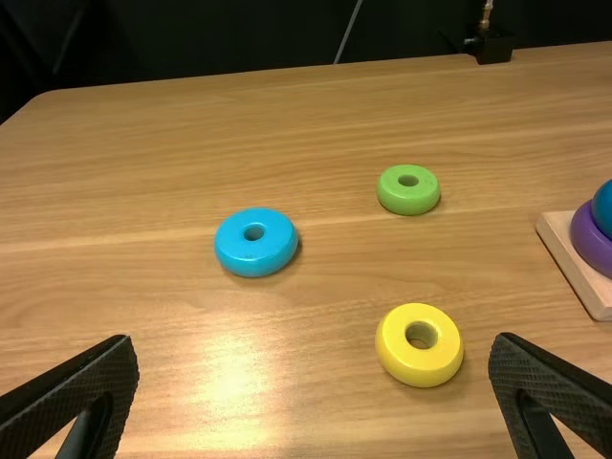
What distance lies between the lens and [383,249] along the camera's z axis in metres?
0.28

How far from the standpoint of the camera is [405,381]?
20.0 cm

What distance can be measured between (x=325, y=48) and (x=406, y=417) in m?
0.56

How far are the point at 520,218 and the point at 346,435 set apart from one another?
0.713ft

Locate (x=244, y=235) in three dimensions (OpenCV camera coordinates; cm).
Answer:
(-4.9, 0.6, 28.2)

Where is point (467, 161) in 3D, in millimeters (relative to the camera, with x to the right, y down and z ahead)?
(153, -64, 360)

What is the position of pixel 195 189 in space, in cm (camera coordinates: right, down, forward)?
(-10.9, -3.6, 35.9)

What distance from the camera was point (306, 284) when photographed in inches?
10.48

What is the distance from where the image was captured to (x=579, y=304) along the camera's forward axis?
0.24m

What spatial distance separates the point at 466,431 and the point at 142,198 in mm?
320

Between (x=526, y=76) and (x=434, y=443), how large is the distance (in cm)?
48.6

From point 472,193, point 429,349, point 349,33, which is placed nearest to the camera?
point 429,349

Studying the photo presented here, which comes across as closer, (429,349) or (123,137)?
(429,349)

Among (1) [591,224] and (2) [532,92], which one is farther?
(2) [532,92]

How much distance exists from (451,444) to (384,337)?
0.198 feet

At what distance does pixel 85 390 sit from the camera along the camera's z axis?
65mm

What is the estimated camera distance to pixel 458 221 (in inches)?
11.85

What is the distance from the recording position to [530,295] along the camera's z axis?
24.5 cm

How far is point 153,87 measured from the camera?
0.55 m

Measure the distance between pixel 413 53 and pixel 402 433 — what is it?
59.8 centimetres

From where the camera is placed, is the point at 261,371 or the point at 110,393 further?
the point at 261,371

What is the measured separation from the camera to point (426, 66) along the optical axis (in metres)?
0.54

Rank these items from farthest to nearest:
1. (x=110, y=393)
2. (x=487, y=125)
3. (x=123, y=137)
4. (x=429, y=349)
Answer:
(x=123, y=137)
(x=487, y=125)
(x=429, y=349)
(x=110, y=393)
